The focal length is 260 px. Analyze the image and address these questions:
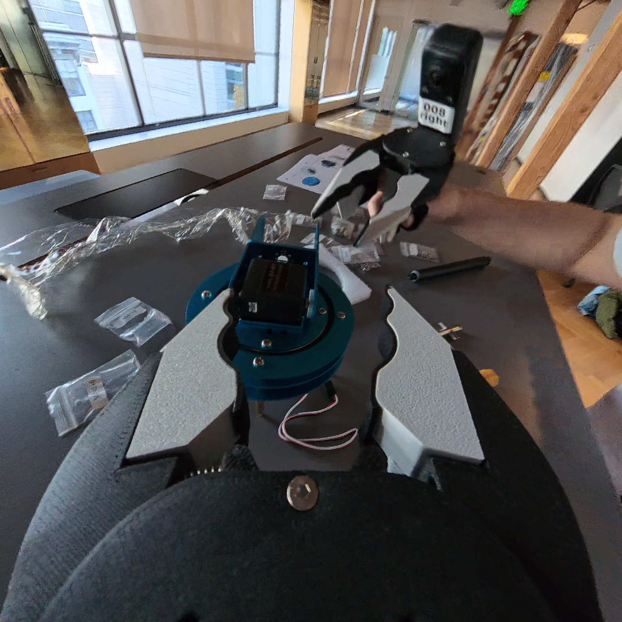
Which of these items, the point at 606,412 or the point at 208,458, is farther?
the point at 606,412

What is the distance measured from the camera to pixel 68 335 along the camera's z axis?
0.781ft

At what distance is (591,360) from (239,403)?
2824 millimetres

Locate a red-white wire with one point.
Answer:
(316, 440)

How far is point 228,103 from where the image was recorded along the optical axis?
180.43 inches

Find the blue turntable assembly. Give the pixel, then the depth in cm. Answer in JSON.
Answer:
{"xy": [269, 337], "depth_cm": 16.9}

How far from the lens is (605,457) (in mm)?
243

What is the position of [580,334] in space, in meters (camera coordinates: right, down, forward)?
(2.203, 0.192, 2.136)

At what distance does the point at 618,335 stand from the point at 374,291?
3.139m

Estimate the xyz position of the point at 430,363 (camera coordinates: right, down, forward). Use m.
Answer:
(0.038, 0.017, 0.084)

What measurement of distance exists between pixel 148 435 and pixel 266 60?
6.934 meters

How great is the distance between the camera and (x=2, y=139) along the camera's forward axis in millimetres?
1924

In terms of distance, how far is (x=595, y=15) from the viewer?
4.373 meters

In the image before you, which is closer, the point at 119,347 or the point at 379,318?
the point at 119,347

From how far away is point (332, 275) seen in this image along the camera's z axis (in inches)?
13.90

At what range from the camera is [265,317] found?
0.548ft

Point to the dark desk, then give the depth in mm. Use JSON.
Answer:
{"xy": [101, 276], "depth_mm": 296}

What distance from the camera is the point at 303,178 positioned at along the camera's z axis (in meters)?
0.591

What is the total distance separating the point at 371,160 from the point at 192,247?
9.88 inches

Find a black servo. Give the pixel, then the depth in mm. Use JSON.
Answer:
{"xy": [272, 292], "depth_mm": 165}

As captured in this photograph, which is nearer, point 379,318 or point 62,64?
point 379,318
